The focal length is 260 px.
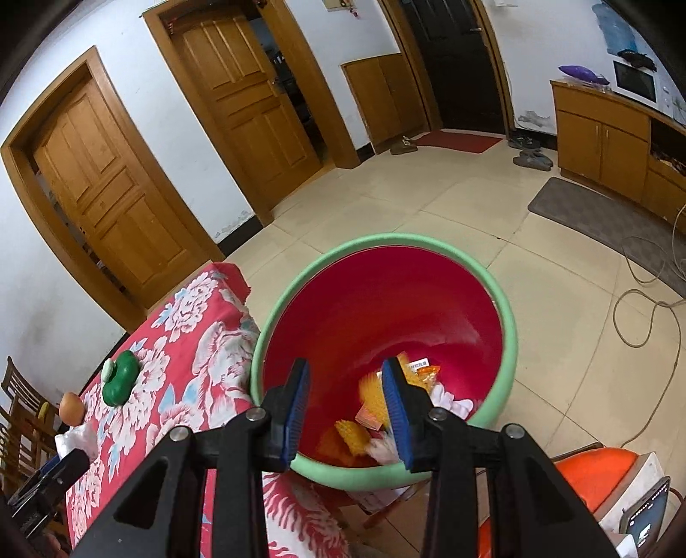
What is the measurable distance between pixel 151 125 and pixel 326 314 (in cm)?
174.2

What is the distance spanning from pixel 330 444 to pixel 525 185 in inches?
59.72

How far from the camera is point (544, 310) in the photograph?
0.66 meters

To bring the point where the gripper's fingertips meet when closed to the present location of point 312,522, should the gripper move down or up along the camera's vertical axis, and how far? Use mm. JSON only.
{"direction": "down", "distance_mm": 114}

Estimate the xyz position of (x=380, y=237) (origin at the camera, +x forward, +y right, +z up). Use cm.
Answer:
(28.0, 4.0, 6.6)

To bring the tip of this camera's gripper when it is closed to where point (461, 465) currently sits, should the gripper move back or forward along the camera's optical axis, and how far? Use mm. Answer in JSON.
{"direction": "back", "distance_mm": 78}

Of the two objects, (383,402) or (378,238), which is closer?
(378,238)

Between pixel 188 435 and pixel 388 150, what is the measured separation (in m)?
2.46

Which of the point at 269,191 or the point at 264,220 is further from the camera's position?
the point at 269,191

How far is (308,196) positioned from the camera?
1917mm

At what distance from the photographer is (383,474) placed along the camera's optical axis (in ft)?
0.42

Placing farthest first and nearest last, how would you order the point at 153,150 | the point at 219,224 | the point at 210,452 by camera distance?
1. the point at 219,224
2. the point at 153,150
3. the point at 210,452

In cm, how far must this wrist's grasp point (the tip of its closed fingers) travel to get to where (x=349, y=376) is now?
27.2

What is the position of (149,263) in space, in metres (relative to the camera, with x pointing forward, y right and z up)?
(1.653, -1.529, 0.272)

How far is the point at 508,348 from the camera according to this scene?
0.15m

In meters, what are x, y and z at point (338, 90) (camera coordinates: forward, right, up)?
(1.595, -0.043, 1.630)

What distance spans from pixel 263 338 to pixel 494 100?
8.037ft

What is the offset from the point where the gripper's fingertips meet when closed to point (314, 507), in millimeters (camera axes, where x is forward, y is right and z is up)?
(19, -23, -118)

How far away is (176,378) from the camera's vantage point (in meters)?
0.25

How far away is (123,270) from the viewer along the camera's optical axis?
1.55 m

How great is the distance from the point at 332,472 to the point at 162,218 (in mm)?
2037

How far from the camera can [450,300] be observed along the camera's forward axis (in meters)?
0.28

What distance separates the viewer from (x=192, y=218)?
4.914 ft

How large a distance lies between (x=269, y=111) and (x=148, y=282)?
1.72 m

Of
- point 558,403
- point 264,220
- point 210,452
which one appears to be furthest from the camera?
point 264,220

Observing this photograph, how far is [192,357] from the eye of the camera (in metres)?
0.26

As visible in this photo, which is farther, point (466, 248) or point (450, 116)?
point (450, 116)
